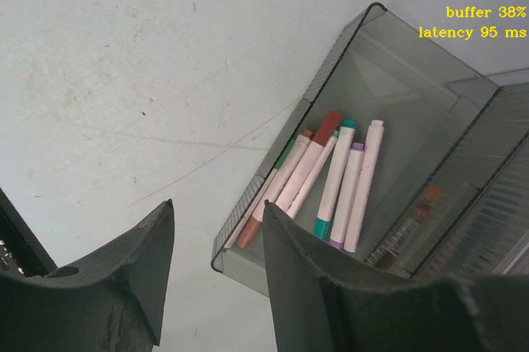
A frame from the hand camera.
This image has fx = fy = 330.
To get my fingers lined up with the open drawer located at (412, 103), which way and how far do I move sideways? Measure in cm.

right by 17.8 centimeters

